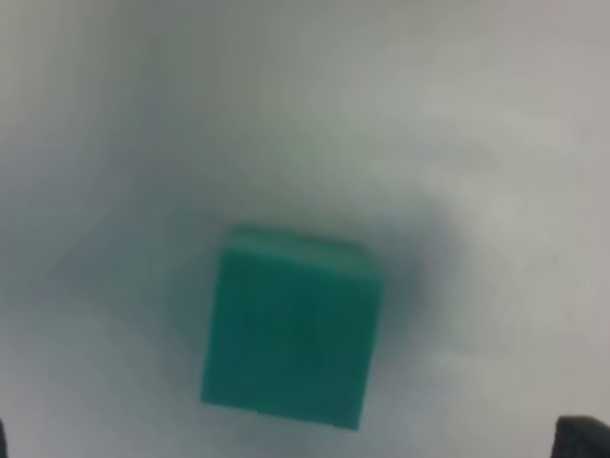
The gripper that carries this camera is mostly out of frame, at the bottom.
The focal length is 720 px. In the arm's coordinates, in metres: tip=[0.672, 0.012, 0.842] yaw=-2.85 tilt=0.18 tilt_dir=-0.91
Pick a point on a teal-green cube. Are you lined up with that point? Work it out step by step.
Teal-green cube: at (290, 329)
Going straight down, the gripper lands at: (292, 326)
Error right in the image ~ 0.000 m
Error up in the image ~ -0.001 m
Image right, in the arm's axes = (cos(yaw), sin(yaw)) = (cos(-2.85), sin(-2.85)) = (-0.958, -0.287)
Image up, in the arm's axes = (-sin(yaw), cos(yaw)) = (0.287, -0.958)
Move = error right * image right + error up * image up = 0.000 * (-0.958, -0.287) + (-0.001) * (0.287, -0.958) = (0.000, 0.001) m
Goal = tip + move = (0.672, 0.012) + (0.000, 0.001) = (0.672, 0.013) m
Distance to move = sqrt(0.000**2 + 0.001**2) = 0.001 m
Lined up (within 0.02 m)? 0.001 < 0.02, so yes
